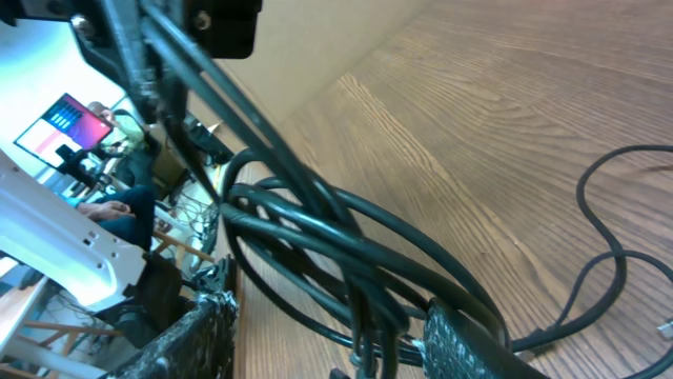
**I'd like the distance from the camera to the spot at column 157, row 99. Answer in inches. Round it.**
3 inches

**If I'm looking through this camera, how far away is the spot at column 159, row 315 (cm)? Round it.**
38 centimeters

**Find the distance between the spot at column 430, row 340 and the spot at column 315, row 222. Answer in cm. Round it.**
4 centimeters

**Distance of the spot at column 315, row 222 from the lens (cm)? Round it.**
9 centimeters

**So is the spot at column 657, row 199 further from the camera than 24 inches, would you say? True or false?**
False

